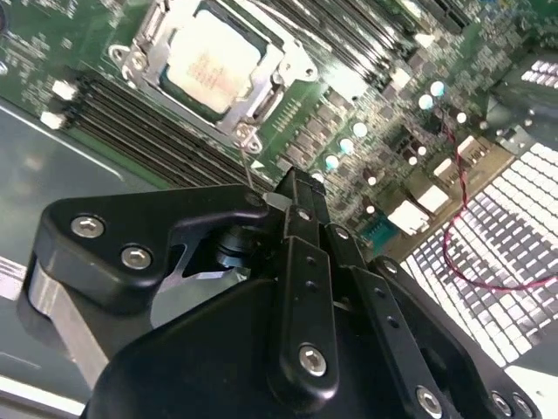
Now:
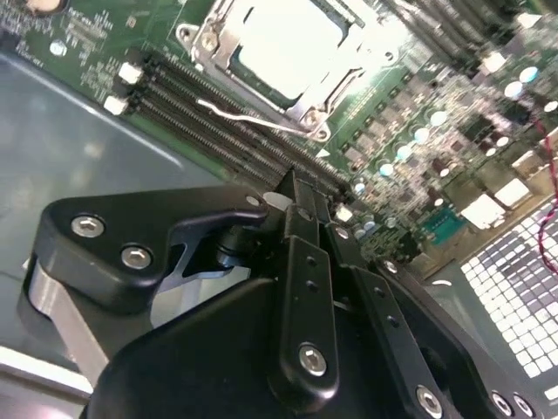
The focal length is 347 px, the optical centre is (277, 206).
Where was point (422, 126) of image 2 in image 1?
[348, 137]
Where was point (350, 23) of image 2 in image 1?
[268, 43]
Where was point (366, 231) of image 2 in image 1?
hidden
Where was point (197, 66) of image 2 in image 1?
[130, 84]
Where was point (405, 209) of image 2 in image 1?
[343, 218]
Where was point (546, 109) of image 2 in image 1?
[459, 120]
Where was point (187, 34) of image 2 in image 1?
[119, 54]
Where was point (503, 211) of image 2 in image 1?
[427, 217]
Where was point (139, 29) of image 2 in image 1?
[74, 50]
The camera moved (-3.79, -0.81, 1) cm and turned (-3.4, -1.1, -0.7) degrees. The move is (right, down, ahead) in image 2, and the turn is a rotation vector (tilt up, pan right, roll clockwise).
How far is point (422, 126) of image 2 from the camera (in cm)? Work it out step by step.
Match in image 1: (348, 137)
Lens distortion: small
Corrected for the turn = (348, 137) rotated by (3.4, 1.1, 0.7) degrees = (357, 116)
Parallax in x = 357 − 422 = -65 px
Pixels from centre = 357 − 277 = 80 px
Depth = (focal length × move right − pixels from centre × move ahead) ÷ parallax = (347 × (-3.79) − 80 × 1) ÷ (-65) = (-1315.13 − 80) ÷ (-65) = -1395.13 ÷ (-65) = 21.5 cm
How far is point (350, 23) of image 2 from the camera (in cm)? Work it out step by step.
Match in image 1: (268, 43)
Lens distortion: small
Corrected for the turn = (268, 43) rotated by (3.4, 1.1, 0.7) degrees = (277, 17)
Parallax in x = 277 − 350 = -73 px
Pixels from centre = 277 − 277 = 0 px
Depth = (focal length × move right − pixels from centre × move ahead) ÷ parallax = (347 × (-3.79) − 0 × 1) ÷ (-73) = (-1315.13 − 0) ÷ (-73) = -1315.13 ÷ (-73) = 18.0 cm
